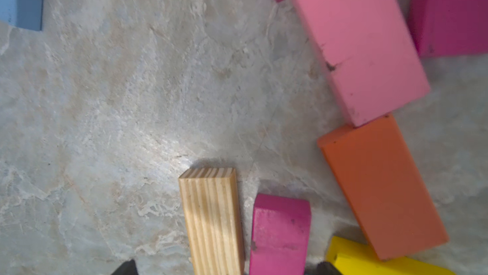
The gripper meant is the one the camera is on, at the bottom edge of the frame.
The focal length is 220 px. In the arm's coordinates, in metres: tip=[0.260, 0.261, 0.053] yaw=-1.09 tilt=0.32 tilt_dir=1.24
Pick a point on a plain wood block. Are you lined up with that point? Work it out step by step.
Plain wood block: pixel (212, 224)
Where the gripper would land: (246, 223)
Error right in the image ≈ -0.018 m
Error up in the image ≈ 0.004 m
Image right, in the arm's axes = (cos(yaw), sin(yaw)) = (cos(-1.09), sin(-1.09)) = (0.462, -0.887)
Image up, in the arm's axes = (-sin(yaw), cos(yaw)) = (0.887, 0.462)
Move = error right * image right + error up * image up = -0.018 * (0.462, -0.887) + 0.004 * (0.887, 0.462) = (-0.005, 0.018) m
New position = tip + move = (0.260, 0.261) + (-0.005, 0.018) = (0.255, 0.279) m
Distance to move = sqrt((-0.005)^2 + 0.018^2) = 0.019 m
Lined up (within 0.02 m)? 0.019 < 0.02, so yes
